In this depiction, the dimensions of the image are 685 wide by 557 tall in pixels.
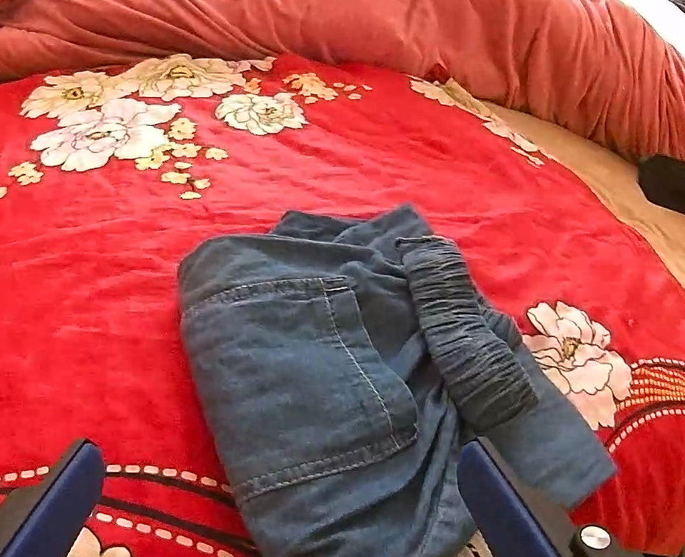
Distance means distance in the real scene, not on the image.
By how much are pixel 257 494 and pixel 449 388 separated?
0.089 meters

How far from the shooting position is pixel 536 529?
73mm

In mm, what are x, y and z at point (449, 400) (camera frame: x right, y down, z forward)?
(46, 50, 177)

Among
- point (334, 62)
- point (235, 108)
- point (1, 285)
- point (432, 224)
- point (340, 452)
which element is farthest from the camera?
point (334, 62)

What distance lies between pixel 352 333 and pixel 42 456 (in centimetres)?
15.8

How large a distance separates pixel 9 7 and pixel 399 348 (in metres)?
0.833

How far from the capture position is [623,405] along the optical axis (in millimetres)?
246

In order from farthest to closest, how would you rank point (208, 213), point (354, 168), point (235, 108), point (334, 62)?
point (334, 62) → point (235, 108) → point (354, 168) → point (208, 213)

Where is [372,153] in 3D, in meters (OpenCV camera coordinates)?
(0.034, -0.133, 0.453)

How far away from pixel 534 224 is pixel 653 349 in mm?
165

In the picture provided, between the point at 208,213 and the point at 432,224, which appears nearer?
the point at 208,213

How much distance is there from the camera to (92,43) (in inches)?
21.52

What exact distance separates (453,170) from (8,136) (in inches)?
19.72

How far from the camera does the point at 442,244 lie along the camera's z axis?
235 millimetres

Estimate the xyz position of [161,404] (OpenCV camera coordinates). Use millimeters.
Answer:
(-86, 60, 190)

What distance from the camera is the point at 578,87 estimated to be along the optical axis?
66.9 cm

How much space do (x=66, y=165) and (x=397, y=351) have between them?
13.45 inches

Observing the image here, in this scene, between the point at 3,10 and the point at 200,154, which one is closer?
the point at 200,154

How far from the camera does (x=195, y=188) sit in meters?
0.339

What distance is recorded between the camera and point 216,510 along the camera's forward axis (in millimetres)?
158

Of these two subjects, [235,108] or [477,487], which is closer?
[477,487]

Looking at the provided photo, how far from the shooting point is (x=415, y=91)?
625mm

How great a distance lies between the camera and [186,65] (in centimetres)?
54.8
